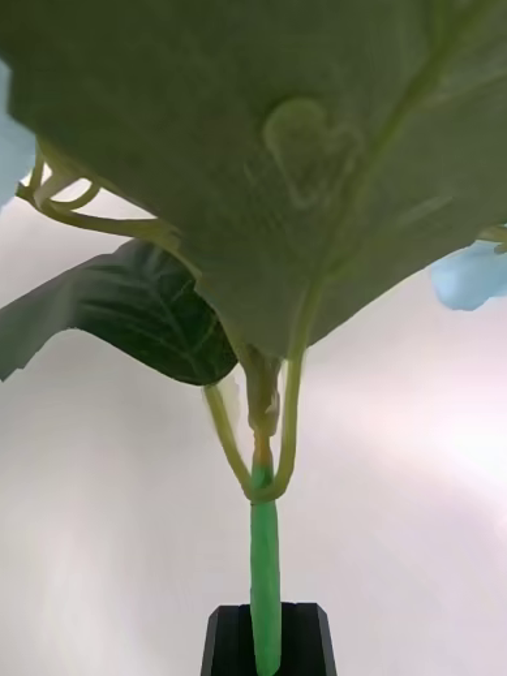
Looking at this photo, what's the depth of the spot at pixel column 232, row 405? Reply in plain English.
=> The distance between the lens and the spot at pixel column 232, row 405 is 22 centimeters.
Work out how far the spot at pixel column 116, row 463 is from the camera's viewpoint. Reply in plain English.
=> Along the camera's viewing axis, the spot at pixel column 116, row 463 is 21 centimeters out.
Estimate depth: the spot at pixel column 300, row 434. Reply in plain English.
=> Along the camera's viewing axis, the spot at pixel column 300, row 434 is 22 centimeters out.
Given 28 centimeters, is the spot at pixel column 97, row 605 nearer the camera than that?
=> yes
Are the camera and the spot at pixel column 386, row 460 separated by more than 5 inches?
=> yes
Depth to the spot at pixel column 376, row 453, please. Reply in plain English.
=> In this image, the depth of the spot at pixel column 376, row 453 is roughly 22 centimeters.
